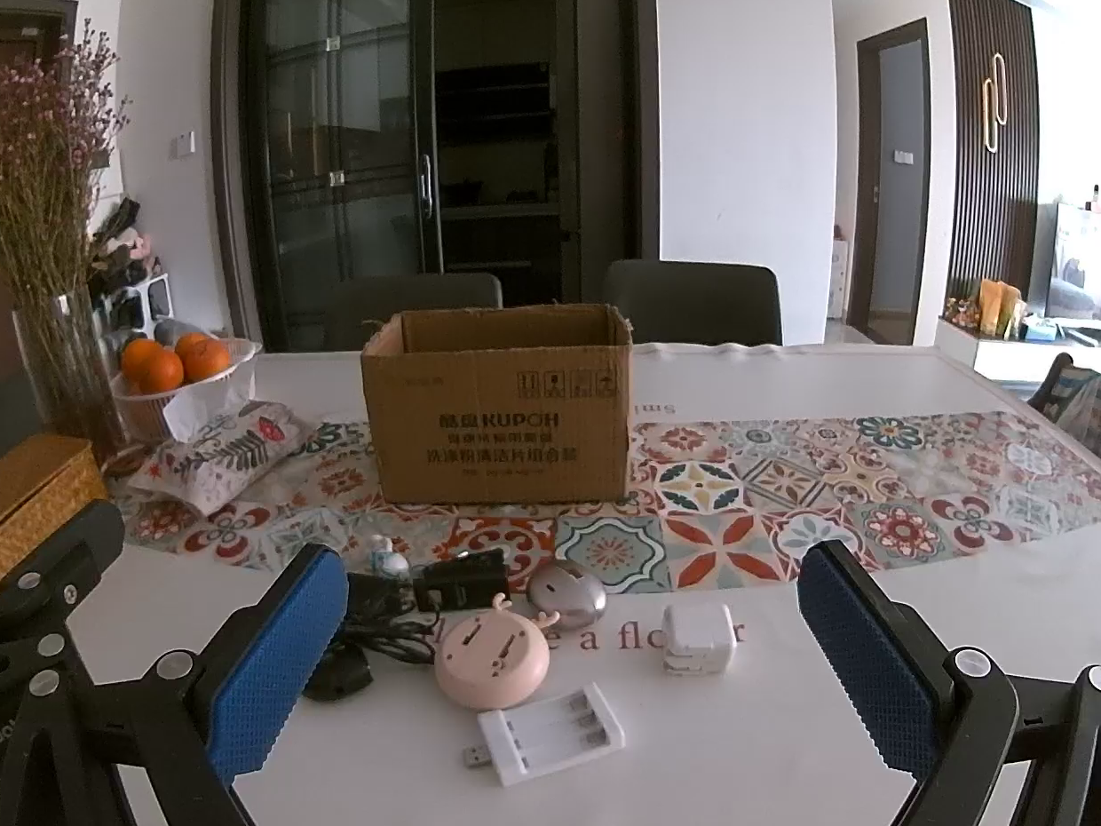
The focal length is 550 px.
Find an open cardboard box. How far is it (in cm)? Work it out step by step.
Location: (499, 431)
Edges: (366, 404), (630, 404)
Apparent size = 630 - 366 = 264 px
Physical size: about 22.8 cm
Distance = focal length * physical size / apparent size = 550 * 22.8 / 264 = 47.5 cm
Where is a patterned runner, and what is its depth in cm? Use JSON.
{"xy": [828, 488], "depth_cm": 50.3}
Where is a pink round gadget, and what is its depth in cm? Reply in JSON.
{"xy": [492, 662], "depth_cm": 29.2}
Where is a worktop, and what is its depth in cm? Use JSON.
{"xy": [740, 808], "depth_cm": 21.9}
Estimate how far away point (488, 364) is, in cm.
43.5
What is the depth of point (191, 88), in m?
1.442
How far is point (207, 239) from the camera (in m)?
1.668
